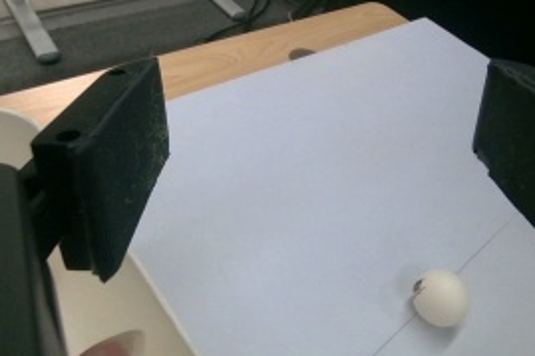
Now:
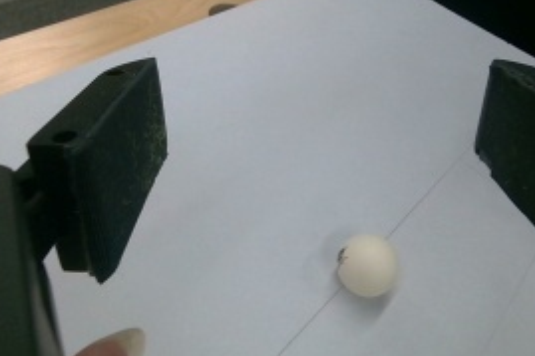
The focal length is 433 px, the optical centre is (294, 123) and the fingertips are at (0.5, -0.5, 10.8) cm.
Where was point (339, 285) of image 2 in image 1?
[413, 313]
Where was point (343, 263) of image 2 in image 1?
[419, 293]
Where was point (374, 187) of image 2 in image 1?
[443, 229]
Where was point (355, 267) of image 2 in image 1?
[431, 298]
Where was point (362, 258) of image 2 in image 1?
[438, 290]
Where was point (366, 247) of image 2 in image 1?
[442, 280]
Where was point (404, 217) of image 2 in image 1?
[470, 259]
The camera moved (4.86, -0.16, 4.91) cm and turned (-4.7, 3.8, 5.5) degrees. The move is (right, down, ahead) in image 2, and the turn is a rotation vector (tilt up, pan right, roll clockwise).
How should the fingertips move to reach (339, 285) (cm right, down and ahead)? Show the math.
In image 1: (413, 313)
Lens distortion: small
Corrected for the turn = (413, 313) rotated by (4.7, -3.8, -5.5) degrees = (395, 259)
Parallax in x = 395 - 339 = 56 px
Pixels from centre = 395 - 294 = 101 px
Depth = (focal length * move right - pixels from centre * move ahead) / parallax = (433 * 4.86 - 101 * 4.91) / 56 = (2104.38 - 495.91) / 56 = 1608.47 / 56 = 28.7 cm
Right of the camera = (x - centre x) * depth / focal length = (339 - 294) * 28.7 / 433 = 3.0 cm
Down from the camera = (y - centre y) * depth / focal length = (285 - 123) * 28.7 / 433 = 10.7 cm
Offset = (right, down, depth) - fingertips = (3.0, 10.7, 28.7) - (0.5, -0.5, 10.8) = (2.5, 11.2, 17.9) cm
Between the fingers? no
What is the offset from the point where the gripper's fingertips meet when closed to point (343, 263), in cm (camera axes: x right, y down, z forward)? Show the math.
In image 1: (419, 293)
Lens distortion: small
Corrected for the turn = (419, 293) rotated by (4.7, -3.8, -5.5) degrees = (399, 240)
Parallax in x = 399 - 343 = 56 px
Pixels from centre = 399 - 294 = 105 px
Depth = (focal length * move right - pixels from centre * move ahead) / parallax = (433 * 4.86 - 105 * 4.91) / 56 = (2104.38 - 515.55) / 56 = 1588.83 / 56 = 28.4 cm
Right of the camera = (x - centre x) * depth / focal length = (343 - 294) * 28.4 / 433 = 3.2 cm
Down from the camera = (y - centre y) * depth / focal length = (263 - 123) * 28.4 / 433 = 9.2 cm
Offset = (right, down, depth) - fingertips = (3.2, 9.2, 28.4) - (0.5, -0.5, 10.8) = (2.7, 9.7, 17.6) cm
Between the fingers? no
